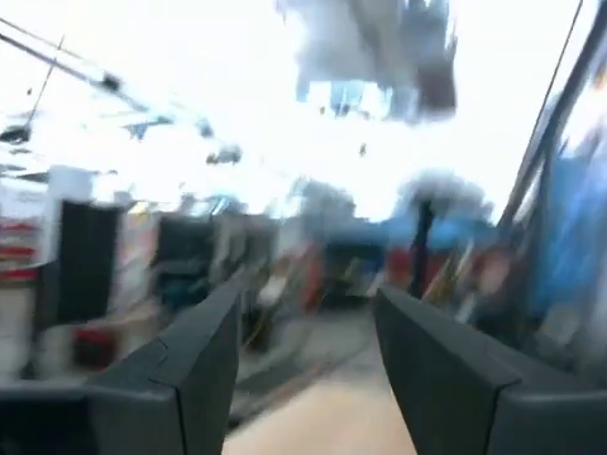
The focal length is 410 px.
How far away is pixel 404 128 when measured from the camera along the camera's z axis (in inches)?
159.22

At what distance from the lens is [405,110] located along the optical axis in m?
4.036

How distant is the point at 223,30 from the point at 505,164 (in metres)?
2.856

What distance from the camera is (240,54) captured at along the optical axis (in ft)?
12.989

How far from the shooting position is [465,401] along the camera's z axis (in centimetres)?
6.8

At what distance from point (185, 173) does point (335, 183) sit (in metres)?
1.599

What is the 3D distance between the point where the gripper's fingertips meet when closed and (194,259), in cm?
365.9

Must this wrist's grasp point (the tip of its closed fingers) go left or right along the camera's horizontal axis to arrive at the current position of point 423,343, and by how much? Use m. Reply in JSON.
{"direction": "right", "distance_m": 0.021}

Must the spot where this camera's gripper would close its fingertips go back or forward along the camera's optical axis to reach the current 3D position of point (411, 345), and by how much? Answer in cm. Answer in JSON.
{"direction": "back", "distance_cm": 2.4}

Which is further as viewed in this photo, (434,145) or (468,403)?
(434,145)

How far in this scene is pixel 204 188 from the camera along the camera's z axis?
4372mm

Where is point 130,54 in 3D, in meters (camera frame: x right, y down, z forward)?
(-1.681, -1.680, 3.861)

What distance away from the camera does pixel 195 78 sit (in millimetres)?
4061

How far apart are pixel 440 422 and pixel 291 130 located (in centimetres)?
438.3

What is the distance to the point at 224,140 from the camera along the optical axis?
441.7 cm

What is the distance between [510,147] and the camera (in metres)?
3.694

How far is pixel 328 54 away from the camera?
3850 millimetres

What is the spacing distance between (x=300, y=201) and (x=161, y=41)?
83.15 inches

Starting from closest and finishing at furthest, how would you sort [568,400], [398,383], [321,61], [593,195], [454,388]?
1. [568,400]
2. [454,388]
3. [398,383]
4. [593,195]
5. [321,61]

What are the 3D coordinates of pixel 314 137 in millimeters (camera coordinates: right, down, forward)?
(102, -943, 4305)

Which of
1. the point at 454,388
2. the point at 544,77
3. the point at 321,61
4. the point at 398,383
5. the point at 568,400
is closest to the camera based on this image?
the point at 568,400

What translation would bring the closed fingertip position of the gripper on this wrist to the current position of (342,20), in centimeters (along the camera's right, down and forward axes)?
(32.7, -182.4, 349.6)

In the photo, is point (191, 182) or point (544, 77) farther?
point (191, 182)

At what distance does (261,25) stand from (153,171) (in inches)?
69.68

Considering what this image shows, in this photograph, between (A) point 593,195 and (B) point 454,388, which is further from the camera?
(A) point 593,195

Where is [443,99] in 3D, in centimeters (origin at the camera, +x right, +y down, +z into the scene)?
(126.6, -117.2, 384.1)

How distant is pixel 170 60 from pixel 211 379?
442.0 centimetres
